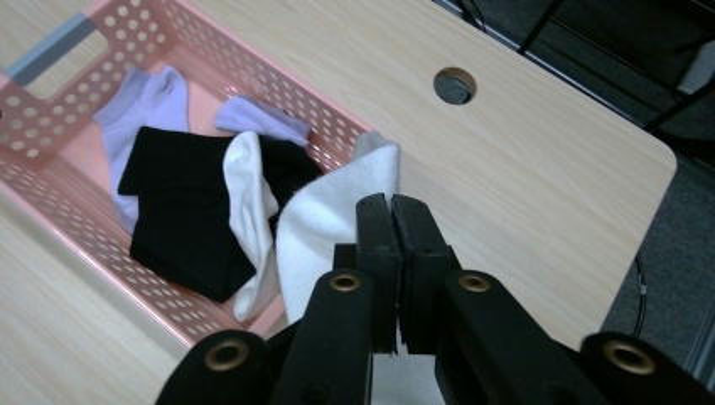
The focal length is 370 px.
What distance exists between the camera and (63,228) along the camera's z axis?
26.9cm

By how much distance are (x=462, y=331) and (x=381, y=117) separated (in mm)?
350

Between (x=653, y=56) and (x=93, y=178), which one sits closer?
(x=93, y=178)

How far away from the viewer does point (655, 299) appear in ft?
3.284

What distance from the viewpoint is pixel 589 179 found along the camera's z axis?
0.387m

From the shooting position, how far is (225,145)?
1.191 ft

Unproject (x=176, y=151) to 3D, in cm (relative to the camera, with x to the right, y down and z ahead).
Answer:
(-17.8, -5.0, 36.0)

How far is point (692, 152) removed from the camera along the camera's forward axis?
3.586 feet

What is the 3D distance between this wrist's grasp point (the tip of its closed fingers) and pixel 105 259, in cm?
25.5

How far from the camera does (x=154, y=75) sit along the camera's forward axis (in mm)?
386

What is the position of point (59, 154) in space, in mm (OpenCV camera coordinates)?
(-295, -47, 361)

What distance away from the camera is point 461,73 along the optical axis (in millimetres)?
421

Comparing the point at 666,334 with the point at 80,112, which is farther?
the point at 666,334

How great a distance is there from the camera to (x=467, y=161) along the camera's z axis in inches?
15.17

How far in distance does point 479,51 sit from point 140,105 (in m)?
0.376

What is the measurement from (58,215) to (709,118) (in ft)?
5.313

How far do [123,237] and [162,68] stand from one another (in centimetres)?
17.7

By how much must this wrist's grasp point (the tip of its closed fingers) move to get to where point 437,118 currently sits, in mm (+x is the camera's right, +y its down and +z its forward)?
(79, -97, 285)

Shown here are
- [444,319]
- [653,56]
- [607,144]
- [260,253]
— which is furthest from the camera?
[653,56]

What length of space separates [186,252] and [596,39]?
1.403 meters

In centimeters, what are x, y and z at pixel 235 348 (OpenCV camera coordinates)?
(-1.9, 2.3, 5.8)

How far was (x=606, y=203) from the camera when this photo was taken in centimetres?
38.1

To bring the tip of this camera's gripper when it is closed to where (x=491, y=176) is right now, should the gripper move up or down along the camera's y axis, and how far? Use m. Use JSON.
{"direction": "up", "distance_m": 0.033}

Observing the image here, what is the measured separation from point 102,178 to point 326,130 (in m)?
0.226

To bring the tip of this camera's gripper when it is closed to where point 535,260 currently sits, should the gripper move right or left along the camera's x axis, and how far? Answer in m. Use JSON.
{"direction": "right", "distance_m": 0.167}

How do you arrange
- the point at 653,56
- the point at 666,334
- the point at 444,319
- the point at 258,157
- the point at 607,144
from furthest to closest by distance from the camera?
the point at 653,56, the point at 666,334, the point at 607,144, the point at 258,157, the point at 444,319

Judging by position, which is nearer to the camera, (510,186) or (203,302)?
(203,302)
